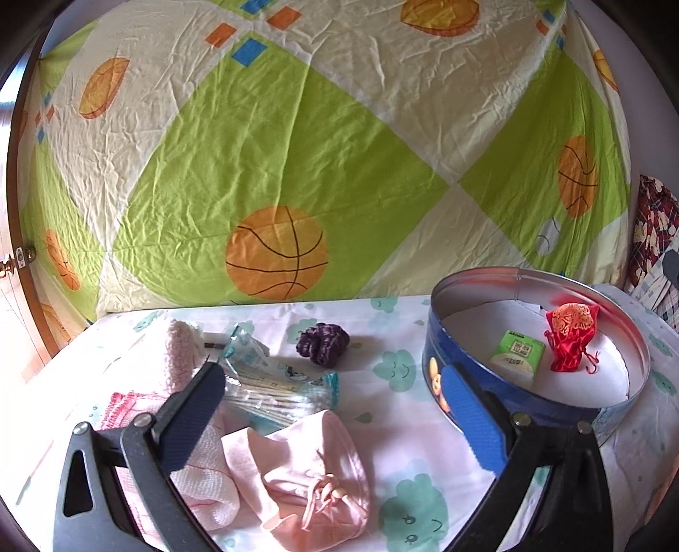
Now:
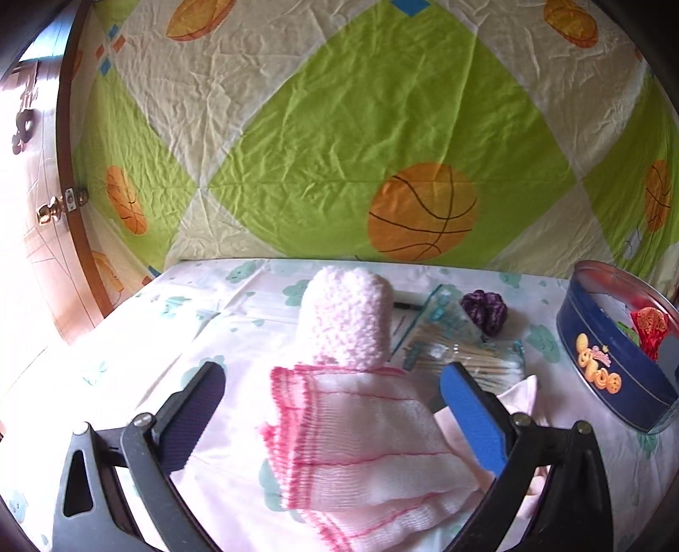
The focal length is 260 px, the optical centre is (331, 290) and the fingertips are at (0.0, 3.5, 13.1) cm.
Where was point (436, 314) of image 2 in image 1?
[227, 353]
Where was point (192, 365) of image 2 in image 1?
[94, 400]
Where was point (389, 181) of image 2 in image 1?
[236, 231]
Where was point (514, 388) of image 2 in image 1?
[299, 423]
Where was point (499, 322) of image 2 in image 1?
[329, 355]
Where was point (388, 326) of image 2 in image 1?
[189, 364]
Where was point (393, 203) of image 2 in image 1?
[242, 250]
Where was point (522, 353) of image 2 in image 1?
[333, 385]
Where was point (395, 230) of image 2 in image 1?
[252, 274]
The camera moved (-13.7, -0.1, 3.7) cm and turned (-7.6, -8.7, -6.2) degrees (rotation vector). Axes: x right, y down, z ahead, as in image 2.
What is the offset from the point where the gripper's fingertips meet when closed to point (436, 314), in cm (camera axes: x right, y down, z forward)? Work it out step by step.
Match in image 1: (227, 353)
Lens distortion: too large to triangulate
Estimated depth ~ 18.3 cm
Right of the camera ~ 7.8 cm
Down from the camera ~ 1.8 cm
From the fingertips = (right, down, depth) - fingertips = (7.8, 1.8, 18.3) - (0.0, 3.5, 13.1) = (7.8, -1.7, 5.2) cm
Would closing now pinch that exact spot? no
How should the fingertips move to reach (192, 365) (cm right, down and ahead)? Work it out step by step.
Match in image 1: (94, 400)
Lens distortion: too large to triangulate
Estimated depth ~ 22.1 cm
Right of the camera ~ -13.7 cm
Down from the camera ~ 7.4 cm
From the fingertips = (right, down, depth) - fingertips = (-13.7, 7.4, 22.1) - (0.0, 3.5, 13.1) = (-13.7, 3.9, 9.0) cm
Would closing now pinch that exact spot? no
